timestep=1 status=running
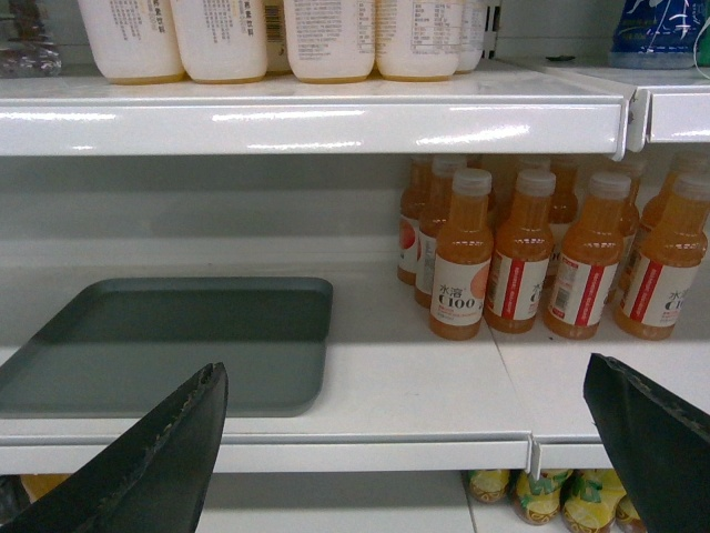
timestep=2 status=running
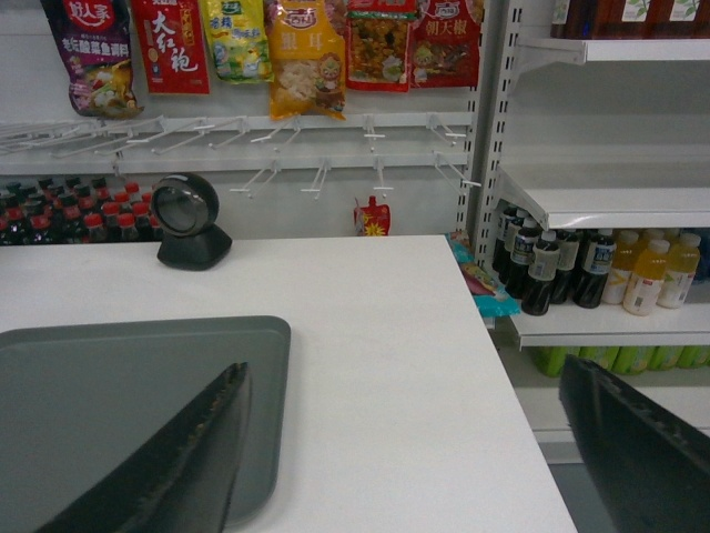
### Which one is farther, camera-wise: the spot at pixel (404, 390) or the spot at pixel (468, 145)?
spot at pixel (468, 145)

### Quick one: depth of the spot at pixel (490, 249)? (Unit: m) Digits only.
1.26

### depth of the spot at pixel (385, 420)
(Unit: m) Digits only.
0.41

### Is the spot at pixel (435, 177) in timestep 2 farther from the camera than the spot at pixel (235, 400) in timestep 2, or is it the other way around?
spot at pixel (435, 177) in timestep 2

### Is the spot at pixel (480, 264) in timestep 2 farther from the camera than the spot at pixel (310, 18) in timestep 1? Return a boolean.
true

